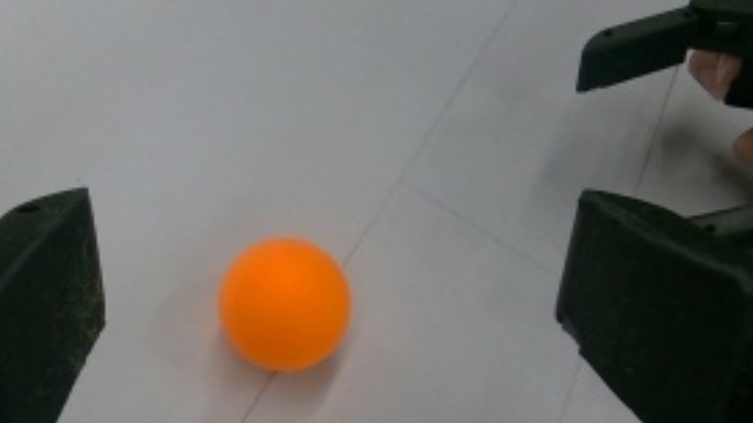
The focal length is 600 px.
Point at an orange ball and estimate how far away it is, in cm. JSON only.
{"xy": [283, 305], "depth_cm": 16.6}
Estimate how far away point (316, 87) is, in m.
0.263
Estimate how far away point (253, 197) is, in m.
0.226
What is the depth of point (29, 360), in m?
0.079
